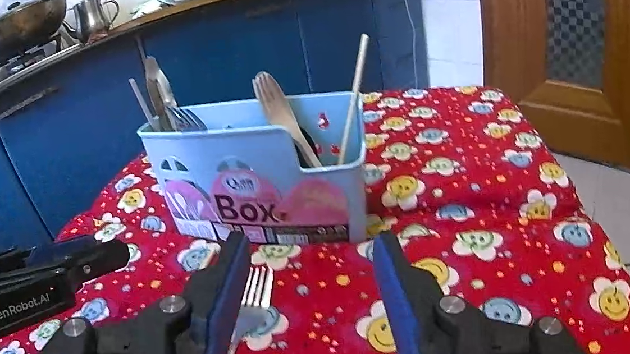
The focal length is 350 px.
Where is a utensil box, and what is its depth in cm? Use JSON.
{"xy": [229, 177], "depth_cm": 26.3}
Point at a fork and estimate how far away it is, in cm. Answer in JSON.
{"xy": [257, 295], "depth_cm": 23.6}
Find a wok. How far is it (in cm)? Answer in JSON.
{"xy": [29, 24], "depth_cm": 59.0}
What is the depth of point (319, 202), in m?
0.26
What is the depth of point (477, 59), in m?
1.37
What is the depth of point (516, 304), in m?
0.18
